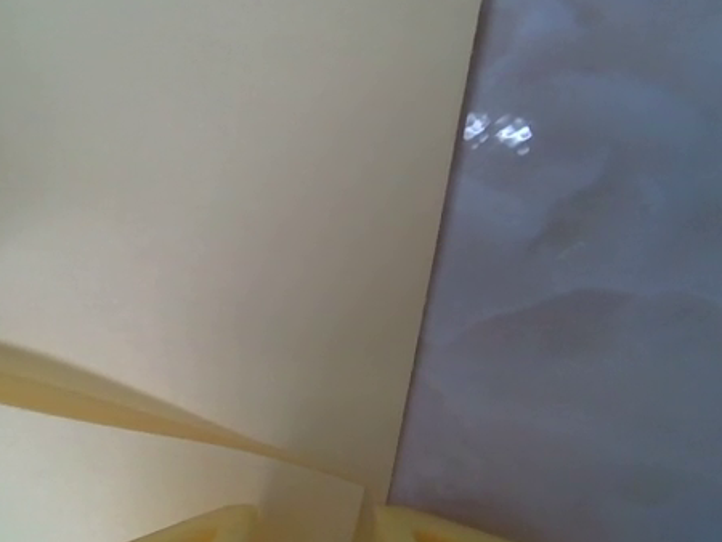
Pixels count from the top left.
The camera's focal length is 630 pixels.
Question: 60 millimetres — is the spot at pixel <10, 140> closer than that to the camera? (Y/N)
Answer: N

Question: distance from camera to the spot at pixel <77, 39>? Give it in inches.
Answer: Depth: 3.7 inches.

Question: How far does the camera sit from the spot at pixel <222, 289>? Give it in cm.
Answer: Somewhere near 9.4 centimetres.

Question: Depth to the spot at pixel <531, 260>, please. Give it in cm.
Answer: That's 7.7 centimetres.

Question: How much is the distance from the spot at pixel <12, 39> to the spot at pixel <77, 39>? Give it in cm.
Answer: It comes to 1.4 centimetres.

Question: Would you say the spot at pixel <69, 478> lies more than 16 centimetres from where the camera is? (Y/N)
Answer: N

